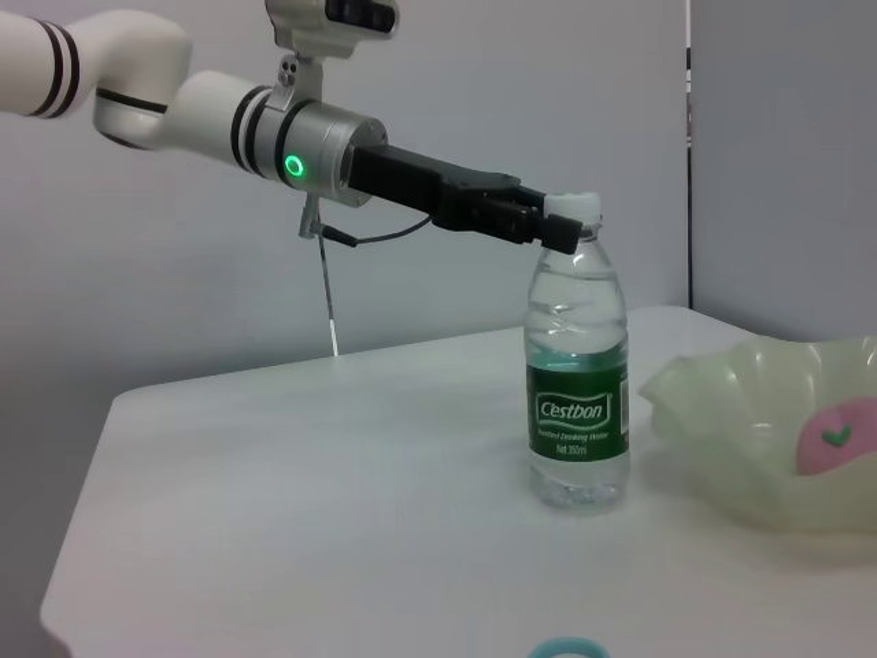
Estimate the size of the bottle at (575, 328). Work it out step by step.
Real size ~ 17.9 cm
Edge pixels: (573, 195), (580, 510)
Size in the image = sqrt((580 - 573)**2 + (510 - 195)**2) = 315 px
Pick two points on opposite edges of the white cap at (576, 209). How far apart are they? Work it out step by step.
Real size ~ 3.0 cm
Edge pixels: (544, 209), (600, 209)
Size in the image = 600 - 544 = 56 px
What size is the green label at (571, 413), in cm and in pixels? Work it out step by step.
Real size ~ 5.5 cm
Edge pixels: (529, 414), (628, 413)
Size in the image = sqrt((628 - 529)**2 + (414 - 413)**2) = 99 px
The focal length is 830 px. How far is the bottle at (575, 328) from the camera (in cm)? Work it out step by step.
Distance = focal length * real size / size in the image = 830 * 17.9 / 315 = 47.2 cm
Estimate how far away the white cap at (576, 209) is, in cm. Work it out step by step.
Distance = focal length * real size / size in the image = 830 * 3.0 / 56 = 44.5 cm
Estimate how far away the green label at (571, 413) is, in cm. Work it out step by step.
Distance = focal length * real size / size in the image = 830 * 5.5 / 99 = 46.1 cm
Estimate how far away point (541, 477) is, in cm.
48.8
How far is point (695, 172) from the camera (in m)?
0.896
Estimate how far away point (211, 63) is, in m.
0.769
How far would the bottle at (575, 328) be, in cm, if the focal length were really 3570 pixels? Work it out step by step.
Distance = focal length * real size / size in the image = 3570 * 17.9 / 315 = 202.9 cm
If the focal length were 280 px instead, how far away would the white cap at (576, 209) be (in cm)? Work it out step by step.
Distance = focal length * real size / size in the image = 280 * 3.0 / 56 = 15.0 cm
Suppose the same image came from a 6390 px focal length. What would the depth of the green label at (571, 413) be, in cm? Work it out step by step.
Distance = focal length * real size / size in the image = 6390 * 5.5 / 99 = 355.0 cm
